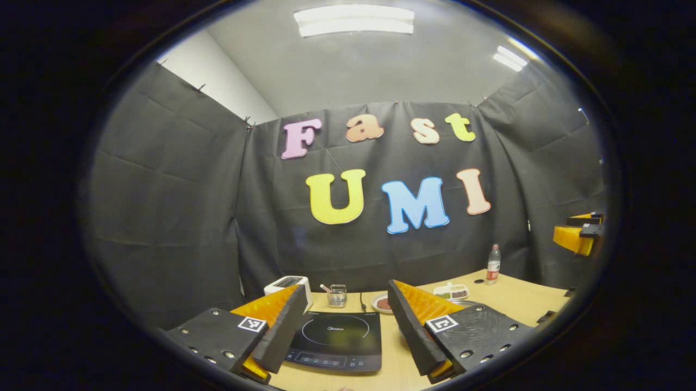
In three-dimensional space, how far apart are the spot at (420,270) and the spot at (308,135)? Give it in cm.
approx 123.5 cm
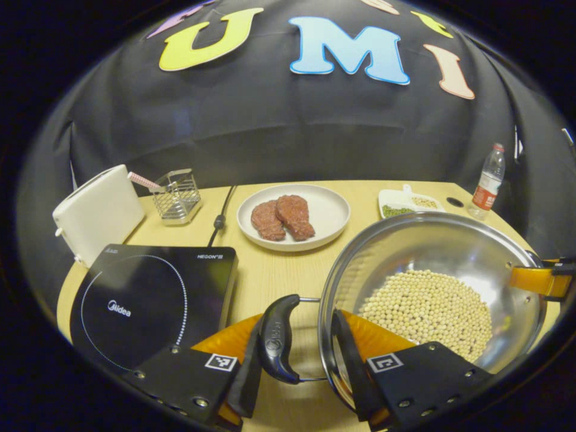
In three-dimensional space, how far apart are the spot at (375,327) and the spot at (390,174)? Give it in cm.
approx 60.4 cm
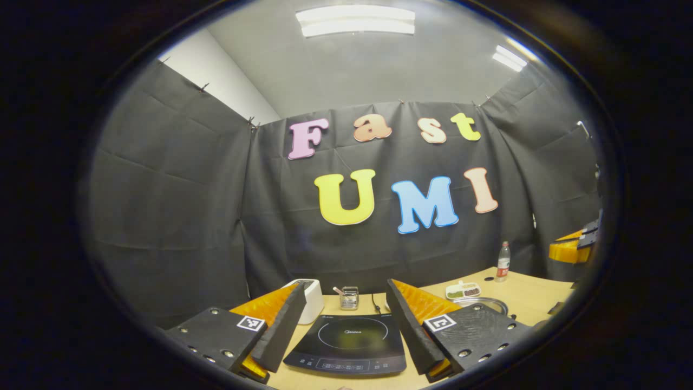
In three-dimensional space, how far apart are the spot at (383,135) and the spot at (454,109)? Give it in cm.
approx 71.6 cm
